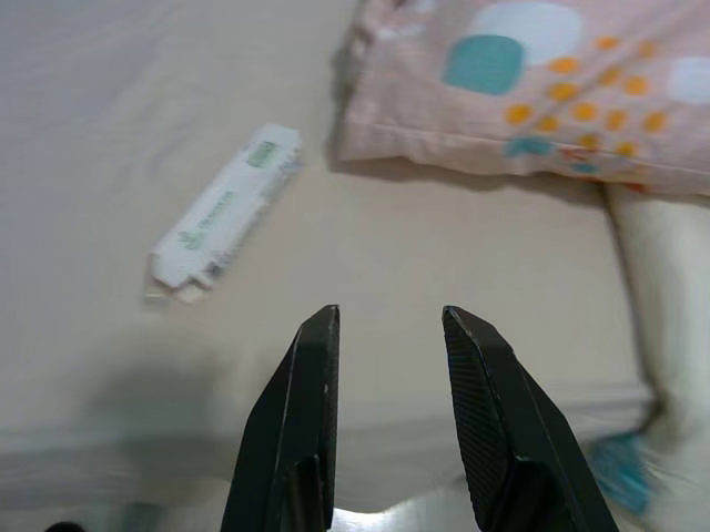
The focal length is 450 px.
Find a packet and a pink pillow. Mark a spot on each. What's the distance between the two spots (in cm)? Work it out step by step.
Packet: at (223, 212), depth: about 32.9 cm
Pink pillow: at (533, 78), depth: about 30.9 cm
Offset in the image plane: about 23.8 cm
Depth offset = 32.9 - 30.9 = 2.0 cm
Distance = sqrt(offset in the image plane^2 + depth offset^2) = sqrt(23.8^2 + 2.0^2) = 23.9 cm
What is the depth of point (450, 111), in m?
0.32
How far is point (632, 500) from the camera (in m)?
0.39
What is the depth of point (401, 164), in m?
0.38
